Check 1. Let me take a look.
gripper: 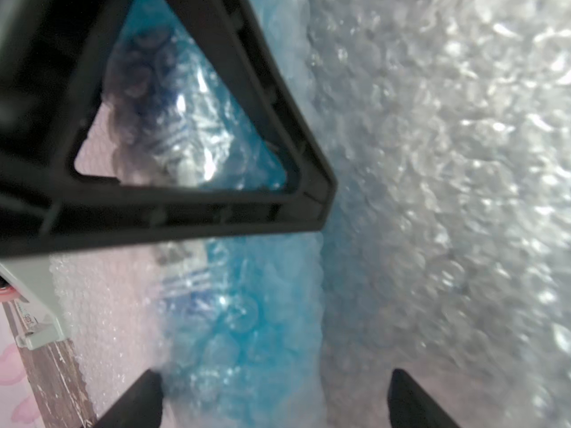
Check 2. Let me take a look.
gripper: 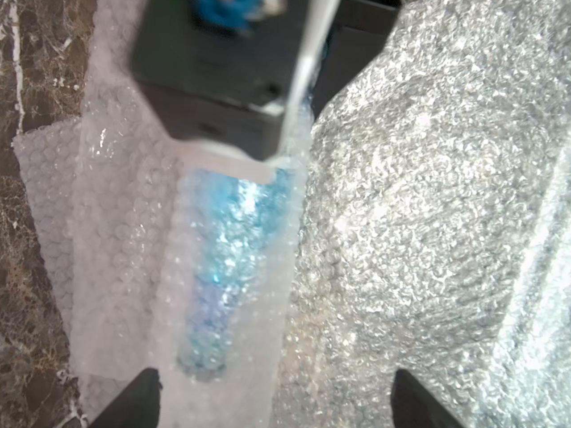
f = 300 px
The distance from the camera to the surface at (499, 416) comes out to 0.217 m.
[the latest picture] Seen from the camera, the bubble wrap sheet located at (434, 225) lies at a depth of 0.212 m.
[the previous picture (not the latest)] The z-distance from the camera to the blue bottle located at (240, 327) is 0.080 m.
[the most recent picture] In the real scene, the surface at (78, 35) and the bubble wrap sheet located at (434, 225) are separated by 0.286 m, point to point.
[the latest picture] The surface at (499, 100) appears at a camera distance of 0.207 m.
